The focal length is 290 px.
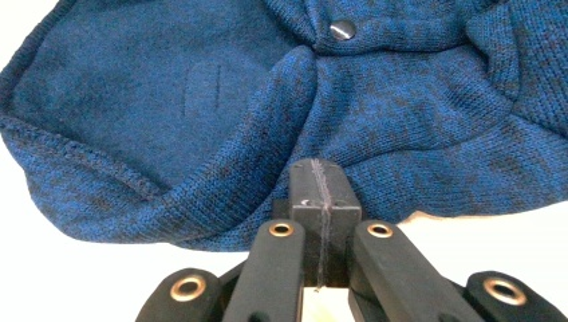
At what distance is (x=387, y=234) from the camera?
2.70 inches

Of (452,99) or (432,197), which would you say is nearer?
(432,197)

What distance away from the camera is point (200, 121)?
12.6cm

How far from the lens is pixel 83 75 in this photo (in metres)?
0.151

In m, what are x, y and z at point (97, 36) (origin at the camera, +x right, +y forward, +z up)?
(-0.114, 0.176, 0.076)

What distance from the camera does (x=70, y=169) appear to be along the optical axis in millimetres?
105

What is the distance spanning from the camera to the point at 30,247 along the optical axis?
0.409 feet

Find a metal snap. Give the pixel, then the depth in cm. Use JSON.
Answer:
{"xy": [343, 28], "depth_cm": 13.3}

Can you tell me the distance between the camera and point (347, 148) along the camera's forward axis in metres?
0.104

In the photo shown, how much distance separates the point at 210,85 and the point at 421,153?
96 mm

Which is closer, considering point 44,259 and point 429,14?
point 44,259

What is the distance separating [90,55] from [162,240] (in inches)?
5.43

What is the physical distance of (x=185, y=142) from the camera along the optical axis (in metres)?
0.120

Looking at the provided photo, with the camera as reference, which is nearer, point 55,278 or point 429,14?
point 55,278

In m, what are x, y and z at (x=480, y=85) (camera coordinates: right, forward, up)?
(0.077, 0.112, 0.030)

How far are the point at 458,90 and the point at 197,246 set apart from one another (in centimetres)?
11.6

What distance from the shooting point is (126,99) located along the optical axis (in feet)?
0.458

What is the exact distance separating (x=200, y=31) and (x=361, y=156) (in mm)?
119
